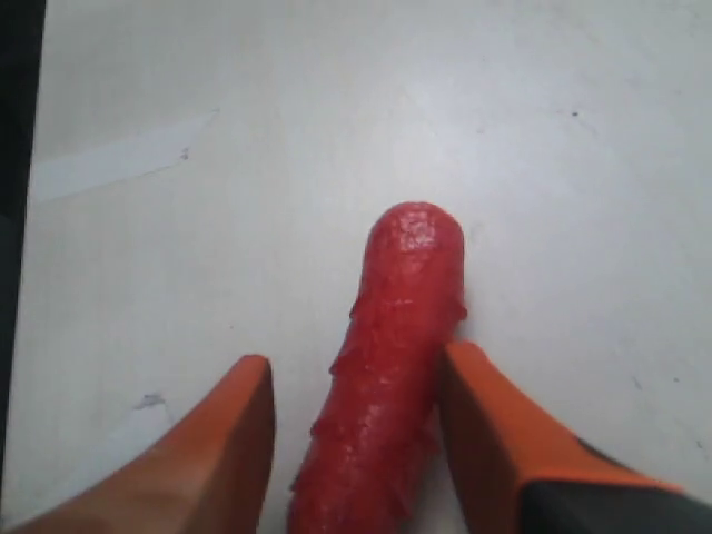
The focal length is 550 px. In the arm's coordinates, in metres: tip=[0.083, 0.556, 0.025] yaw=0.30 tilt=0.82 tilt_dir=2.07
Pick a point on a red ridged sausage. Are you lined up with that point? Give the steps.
Red ridged sausage: at (389, 368)
Where the gripper would land if lowered straight down: (361, 397)
Offset right in the image: about 0.006 m
Offset up in the image: about 0.006 m
Image right, in the arm's axes = (cos(yaw), sin(yaw)) = (cos(0.30), sin(0.30)) = (0.955, 0.296)
Image up, in the arm's axes = (-sin(yaw), cos(yaw)) = (-0.296, 0.955)
Move = offset right * image right + offset up * image up = 0.006 * (0.955, 0.296) + 0.006 * (-0.296, 0.955) = (0.004, 0.008) m
Goal = tip + move = (0.083, 0.556) + (0.004, 0.008) = (0.087, 0.564) m
Length of the move = sqrt(0.004^2 + 0.008^2) = 0.009 m
Lined up (within 0.02 m)? 0.009 < 0.02, so yes
